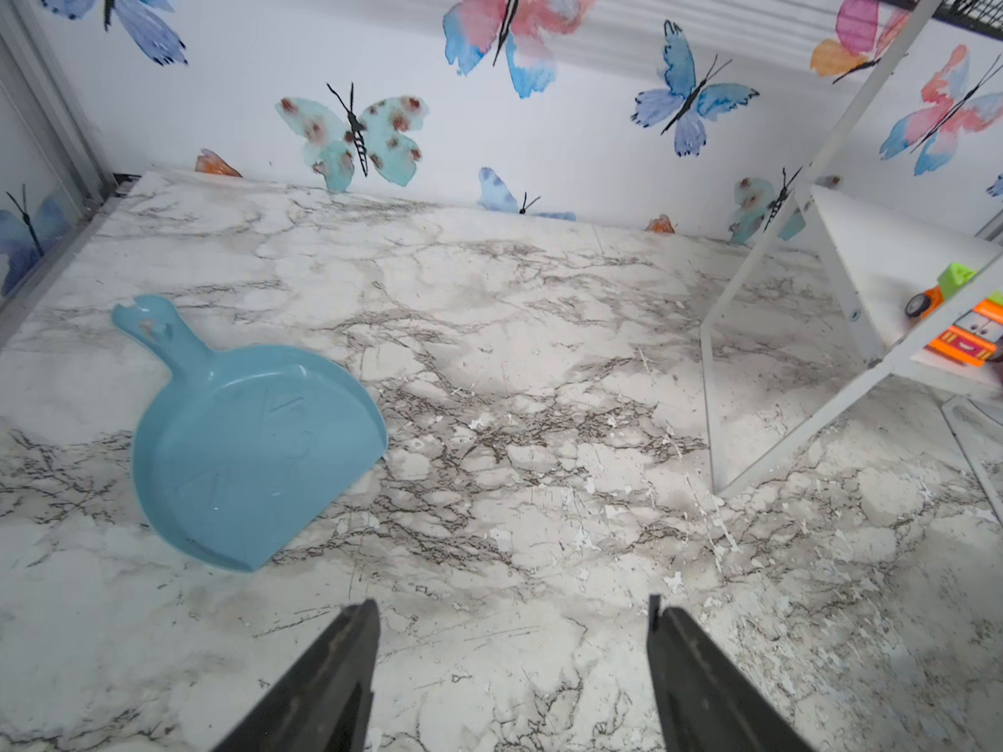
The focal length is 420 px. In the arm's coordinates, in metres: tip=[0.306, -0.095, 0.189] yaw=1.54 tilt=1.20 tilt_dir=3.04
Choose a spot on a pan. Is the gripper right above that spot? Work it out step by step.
Pan: at (254, 455)
Where the gripper would land: (448, 713)
Gap right in the picture ≈ -0.145 m
Gap up in the picture ≈ 0.129 m
Picture right, in the arm's axes = (cos(yaw), sin(yaw)) = (cos(1.54), sin(1.54)) = (0.031, 1.000)
Picture up, in the arm's axes = (-sin(yaw), cos(yaw)) = (-1.000, 0.031)
Move = gap right × picture right + gap up × picture up = -0.145 × (0.031, 1.000) + 0.129 × (-1.000, 0.031) = (-0.133, -0.141) m
Goal = tip + move = (0.306, -0.095) + (-0.133, -0.141) = (0.173, -0.236) m
Distance to move = √((-0.133)² + (-0.141)²) = 0.194 m
Lined up (within 0.02 m)? 0.194 ≥ 0.02, so no
